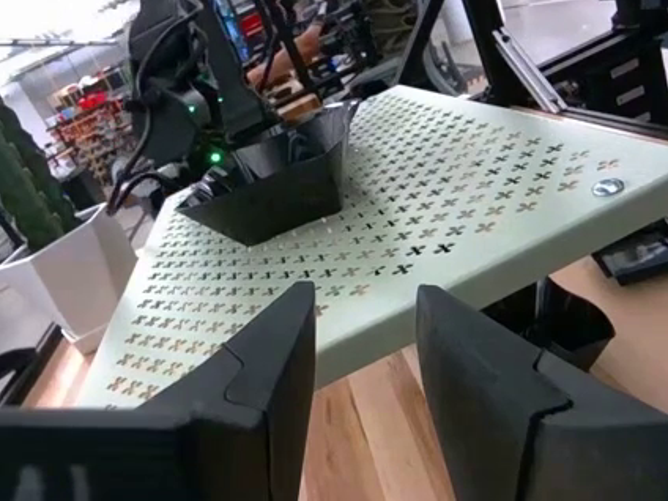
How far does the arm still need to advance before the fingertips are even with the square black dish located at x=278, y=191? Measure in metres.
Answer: ~0.145 metres
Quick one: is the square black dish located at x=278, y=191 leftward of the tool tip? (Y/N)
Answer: Y
